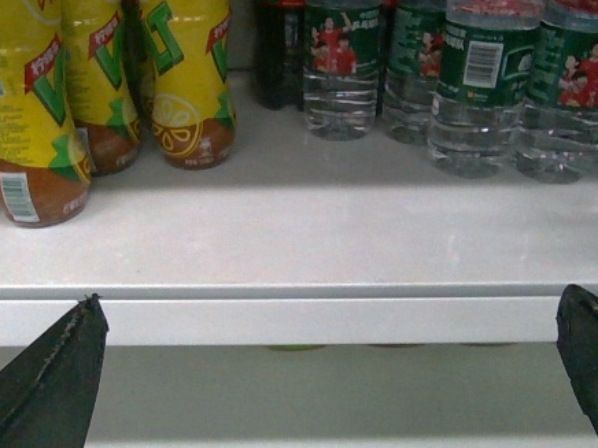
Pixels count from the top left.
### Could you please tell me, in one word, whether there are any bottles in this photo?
Yes

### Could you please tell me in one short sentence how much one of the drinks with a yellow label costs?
I'm afraid I can't tell its price from this photo.

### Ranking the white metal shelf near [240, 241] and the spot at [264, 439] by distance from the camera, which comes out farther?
The spot at [264, 439]

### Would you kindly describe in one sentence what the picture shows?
Bottles with yellow labels and clear bottles with green labels stand on a white shelf, with two dark gripper fingers at the left and right edges of the view.

